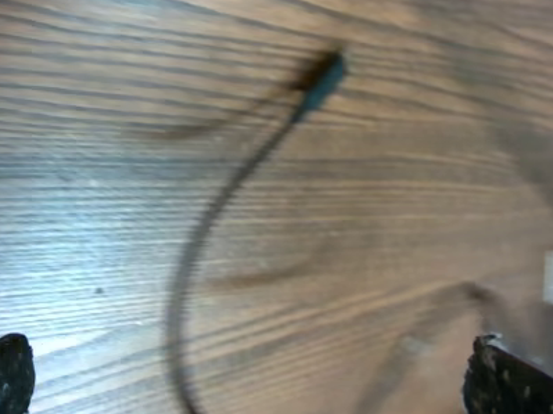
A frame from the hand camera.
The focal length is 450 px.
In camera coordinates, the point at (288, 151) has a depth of 8 inches.
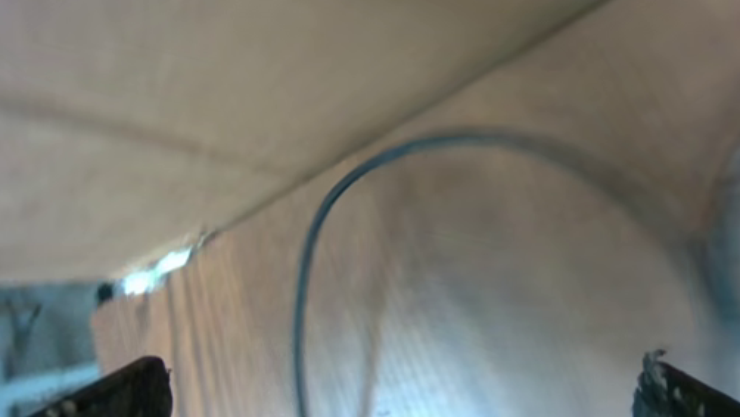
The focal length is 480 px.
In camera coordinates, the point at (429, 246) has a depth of 8 inches.
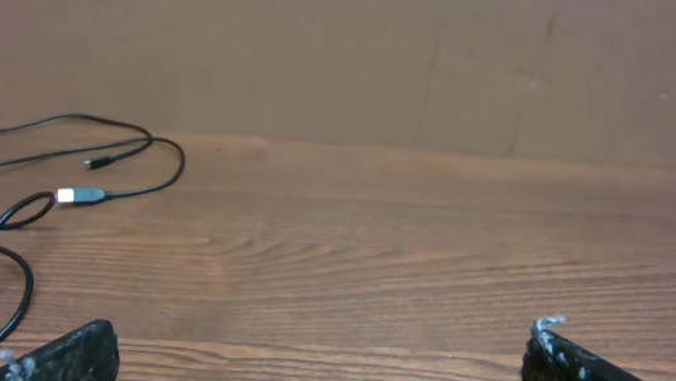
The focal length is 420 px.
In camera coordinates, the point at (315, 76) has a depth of 23 inches.
